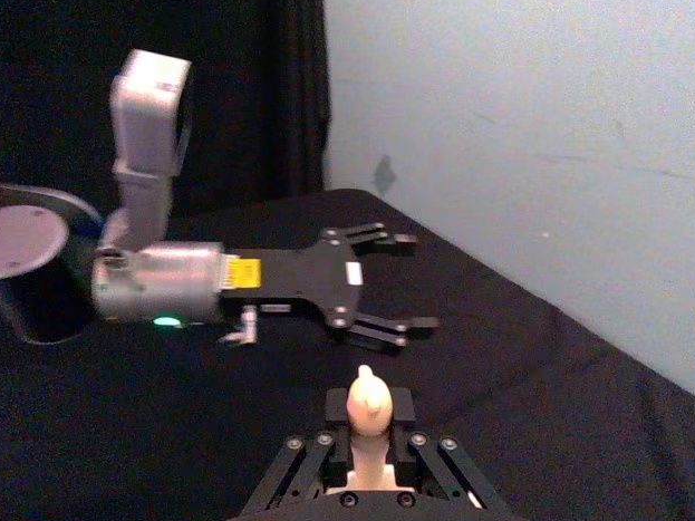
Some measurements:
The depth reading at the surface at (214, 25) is 764 mm.
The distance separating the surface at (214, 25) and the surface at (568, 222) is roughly 667 mm.
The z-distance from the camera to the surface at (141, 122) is 181 mm.
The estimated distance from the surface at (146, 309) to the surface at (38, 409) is 184 mm.
